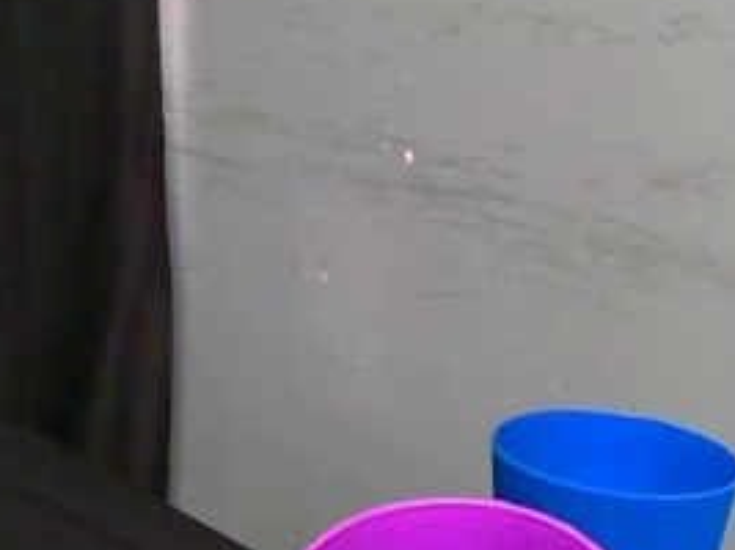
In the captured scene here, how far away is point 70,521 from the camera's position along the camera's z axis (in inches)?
23.74

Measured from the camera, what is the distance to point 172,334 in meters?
1.065

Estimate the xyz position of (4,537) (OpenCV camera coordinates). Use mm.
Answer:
(-194, 141, 580)

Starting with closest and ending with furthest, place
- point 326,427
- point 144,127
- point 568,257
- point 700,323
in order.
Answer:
point 700,323, point 568,257, point 326,427, point 144,127

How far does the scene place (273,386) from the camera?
3.278 feet

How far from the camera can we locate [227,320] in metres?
1.035

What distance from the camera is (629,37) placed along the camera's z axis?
700 mm

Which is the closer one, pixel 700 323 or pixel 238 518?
pixel 700 323

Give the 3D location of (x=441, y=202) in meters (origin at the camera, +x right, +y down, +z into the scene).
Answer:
(0.057, -0.056, 0.830)

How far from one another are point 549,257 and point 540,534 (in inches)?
24.32

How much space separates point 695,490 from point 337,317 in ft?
2.111

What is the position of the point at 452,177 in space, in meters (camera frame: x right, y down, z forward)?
(0.064, -0.074, 0.820)

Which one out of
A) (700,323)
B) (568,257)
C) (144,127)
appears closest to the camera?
(700,323)

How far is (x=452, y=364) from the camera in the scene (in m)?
0.843

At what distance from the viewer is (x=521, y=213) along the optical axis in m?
0.778

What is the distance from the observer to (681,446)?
0.985 ft

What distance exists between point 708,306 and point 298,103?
405 mm

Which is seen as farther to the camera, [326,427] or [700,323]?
[326,427]

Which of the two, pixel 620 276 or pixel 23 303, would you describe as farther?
pixel 23 303

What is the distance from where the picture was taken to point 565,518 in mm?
256

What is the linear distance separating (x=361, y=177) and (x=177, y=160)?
0.248 meters

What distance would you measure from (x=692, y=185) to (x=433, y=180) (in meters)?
0.217

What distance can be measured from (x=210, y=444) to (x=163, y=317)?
0.134 m
